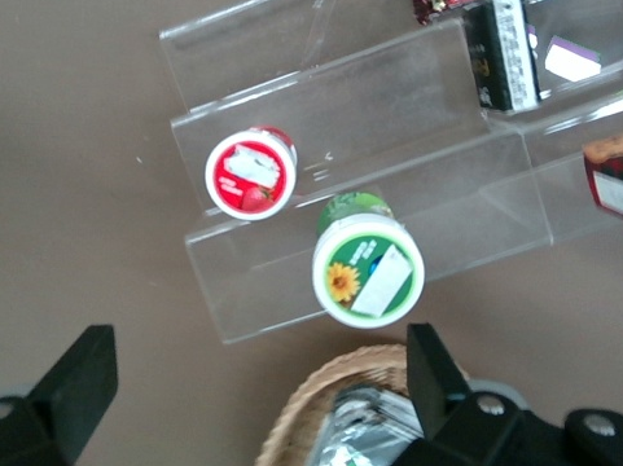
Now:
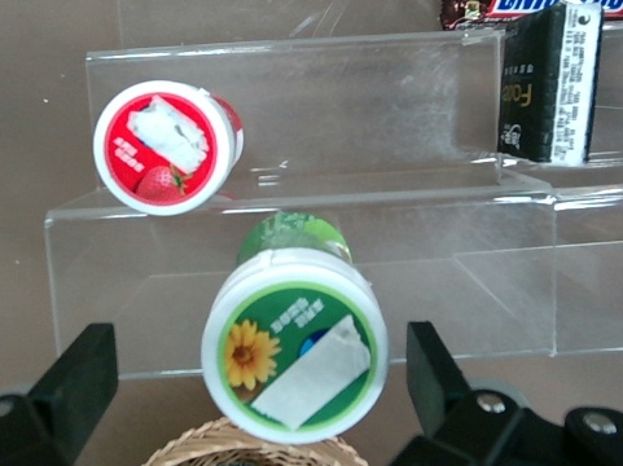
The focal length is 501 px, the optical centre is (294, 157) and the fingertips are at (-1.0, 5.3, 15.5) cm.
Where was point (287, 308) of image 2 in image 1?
[356, 249]
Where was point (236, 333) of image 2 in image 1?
[331, 271]
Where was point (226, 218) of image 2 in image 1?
[301, 209]
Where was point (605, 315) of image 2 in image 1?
[582, 203]
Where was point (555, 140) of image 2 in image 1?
[512, 94]
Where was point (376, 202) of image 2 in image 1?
[398, 171]
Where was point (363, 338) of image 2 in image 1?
[403, 255]
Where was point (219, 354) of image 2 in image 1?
[325, 285]
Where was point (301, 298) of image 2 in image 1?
[362, 242]
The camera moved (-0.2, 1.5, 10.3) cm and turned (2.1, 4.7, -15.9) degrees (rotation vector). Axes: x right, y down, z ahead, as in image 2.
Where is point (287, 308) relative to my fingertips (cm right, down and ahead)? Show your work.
Match in image 1: (356, 249)
Lens distortion: small
With the camera's turn undone = (356, 249) rotated by (-2.1, -4.7, 15.9) degrees = (285, 275)
Parallax in y = 275 - 308 = -33 px
Pixels from centre = 275 - 157 = 118 px
Depth = (focal length * move down - pixels from centre * move ahead) / parallax = (501 * 1.5 - 118 * 10.3) / (-33) = (751.5 - 1215.4) / (-33) = -463.9 / (-33) = 14.1 cm
Right of the camera = (x - centre x) * depth / focal length = (287 - 294) * 14.1 / 501 = -0.2 cm
Down from the camera = (y - centre y) * depth / focal length = (308 - 157) * 14.1 / 501 = 4.2 cm
Offset = (right, down, depth) - fingertips = (-0.2, 4.2, 14.1) - (-1.0, 5.3, 15.5) = (0.8, -1.1, -1.4) cm
If I closed now, would that point be between the fingertips? maybe
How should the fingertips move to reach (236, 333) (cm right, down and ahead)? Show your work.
Match in image 1: (331, 271)
Lens distortion: small
With the camera's turn undone = (331, 271) rotated by (-2.1, -4.7, 15.9) degrees = (255, 290)
Parallax in y = 290 - 333 = -43 px
Pixels from centre = 290 - 157 = 133 px
Depth = (focal length * move down - pixels from centre * move ahead) / parallax = (501 * 1.5 - 133 * 10.3) / (-43) = (751.5 - 1369.9) / (-43) = -618.4 / (-43) = 14.4 cm
Right of the camera = (x - centre x) * depth / focal length = (236 - 294) * 14.4 / 501 = -1.7 cm
Down from the camera = (y - centre y) * depth / focal length = (333 - 157) * 14.4 / 501 = 5.1 cm
Offset = (right, down, depth) - fingertips = (-1.7, 5.1, 14.4) - (-1.0, 5.3, 15.5) = (-0.7, -0.2, -1.1) cm
If I closed now, would that point be between the fingertips? yes
